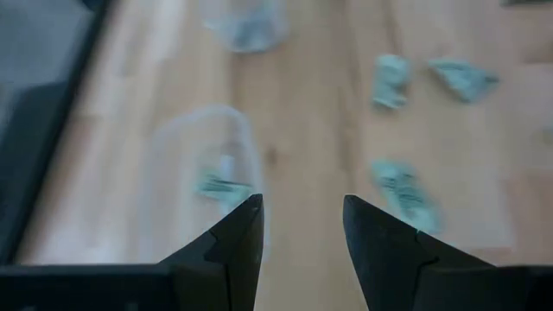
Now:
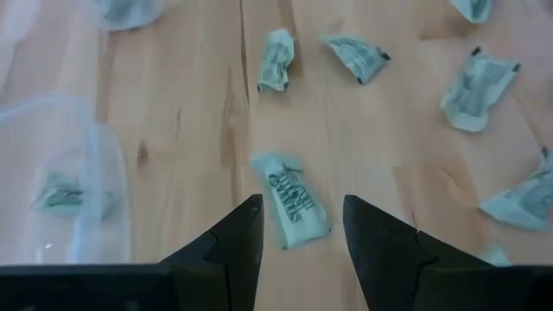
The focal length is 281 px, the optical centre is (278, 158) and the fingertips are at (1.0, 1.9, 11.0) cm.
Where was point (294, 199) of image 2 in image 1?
[409, 200]
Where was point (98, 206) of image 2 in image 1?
[241, 194]
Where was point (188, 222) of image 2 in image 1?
[313, 213]
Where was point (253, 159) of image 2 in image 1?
[369, 164]
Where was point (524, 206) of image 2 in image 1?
out of view
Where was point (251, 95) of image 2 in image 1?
[364, 109]
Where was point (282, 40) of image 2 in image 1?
[393, 64]
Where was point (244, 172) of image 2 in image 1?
[359, 175]
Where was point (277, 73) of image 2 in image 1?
[391, 93]
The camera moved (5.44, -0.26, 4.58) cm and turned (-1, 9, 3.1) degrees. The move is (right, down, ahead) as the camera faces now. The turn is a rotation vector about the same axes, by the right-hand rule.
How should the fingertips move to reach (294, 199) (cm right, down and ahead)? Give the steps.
In image 1: (409, 200)
Lens distortion: small
Corrected for the turn = (409, 200) rotated by (1, -9, -3.1) degrees = (360, 187)
Shift in x = 360 - 294 = 66 px
Pixels from centre = 360 - 278 = 82 px
Depth = (focal length * move right - pixels from centre * move ahead) / shift = (281 * 5.44 - 82 * 4.58) / 66 = (1528.64 - 375.56) / 66 = 1153.08 / 66 = 17.5 cm
Right of the camera = (x - centre x) * depth / focal length = (294 - 278) * 17.5 / 281 = 1.0 cm
Down from the camera = (y - centre y) * depth / focal length = (199 - 158) * 17.5 / 281 = 2.6 cm
From the fingertips = (right, down, depth) - fingertips = (1.0, 2.6, 17.5) - (1.0, 1.9, 11.0) = (0.0, 0.7, 6.5) cm
Between the fingers? no
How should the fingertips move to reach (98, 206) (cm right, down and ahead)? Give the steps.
In image 1: (241, 194)
Lens distortion: small
Corrected for the turn = (241, 194) rotated by (1, -9, -3.1) degrees = (197, 193)
Shift in x = 197 - 98 = 99 px
Pixels from centre = 197 - 278 = -81 px
Depth = (focal length * move right - pixels from centre * move ahead) / shift = (281 * 5.44 - (-81) * 4.58) / 99 = (1528.64 - (-370.98)) / 99 = 1899.62 / 99 = 19.2 cm
Right of the camera ~ -12.5 cm
Down from the camera ~ 3.3 cm
From the fingertips = (right, down, depth) - fingertips = (-12.5, 3.3, 19.2) - (1.0, 1.9, 11.0) = (-13.5, 1.4, 8.2) cm
Between the fingers? no
